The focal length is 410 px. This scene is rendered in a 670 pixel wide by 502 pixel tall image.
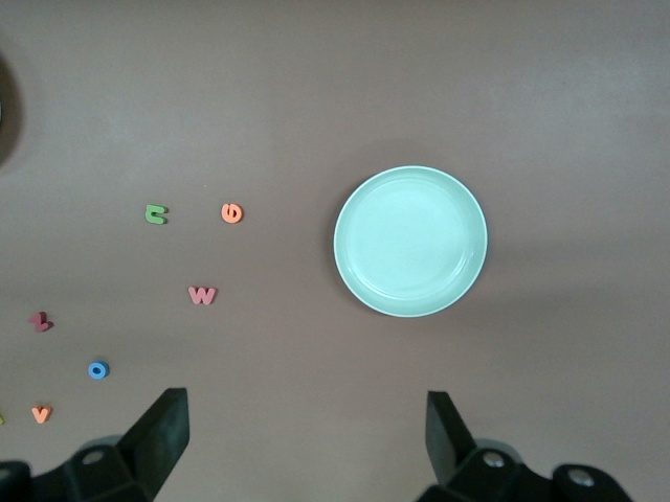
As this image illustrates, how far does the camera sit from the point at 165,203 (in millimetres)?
537

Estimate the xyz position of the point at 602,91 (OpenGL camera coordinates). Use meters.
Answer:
(0.337, 0.205, -0.510)

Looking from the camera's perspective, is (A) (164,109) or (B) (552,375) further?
(B) (552,375)

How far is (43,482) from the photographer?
103mm

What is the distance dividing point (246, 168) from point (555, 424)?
1.887ft

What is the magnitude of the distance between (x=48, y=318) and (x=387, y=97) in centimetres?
55.6

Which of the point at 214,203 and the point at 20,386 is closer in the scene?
the point at 214,203

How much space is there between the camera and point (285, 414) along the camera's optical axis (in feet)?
1.946

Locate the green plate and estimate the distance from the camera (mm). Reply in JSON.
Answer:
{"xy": [411, 241], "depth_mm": 540}

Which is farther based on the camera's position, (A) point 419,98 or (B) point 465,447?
(A) point 419,98

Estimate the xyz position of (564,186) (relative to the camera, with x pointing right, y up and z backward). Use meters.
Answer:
(0.300, 0.087, -0.532)

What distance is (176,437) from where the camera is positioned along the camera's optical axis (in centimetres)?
14.0

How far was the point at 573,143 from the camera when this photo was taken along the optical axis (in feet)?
1.713

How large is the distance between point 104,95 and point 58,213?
0.170 metres

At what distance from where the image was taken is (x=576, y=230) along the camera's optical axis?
0.543m

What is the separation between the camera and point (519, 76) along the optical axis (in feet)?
1.665

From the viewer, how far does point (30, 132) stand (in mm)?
520

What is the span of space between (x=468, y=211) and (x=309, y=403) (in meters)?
0.351
